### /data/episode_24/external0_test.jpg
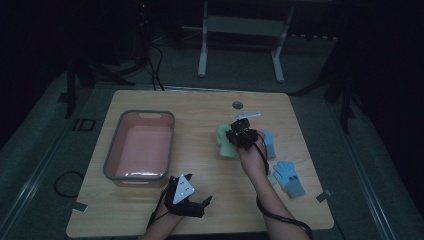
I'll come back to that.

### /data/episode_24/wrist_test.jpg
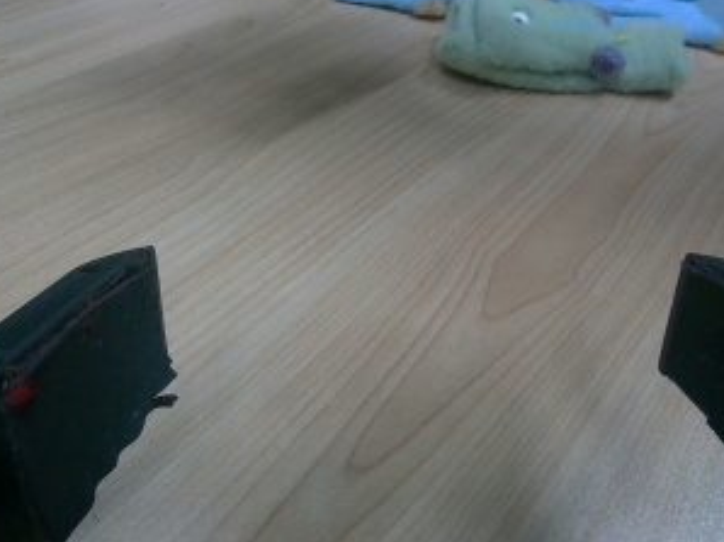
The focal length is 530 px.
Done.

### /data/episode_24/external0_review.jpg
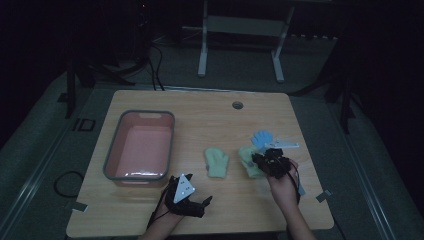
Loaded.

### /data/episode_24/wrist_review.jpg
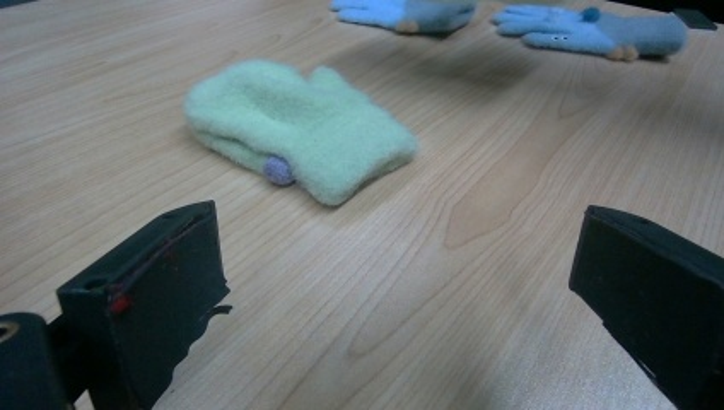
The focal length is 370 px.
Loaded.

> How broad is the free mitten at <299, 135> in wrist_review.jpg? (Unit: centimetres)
10.8 centimeters
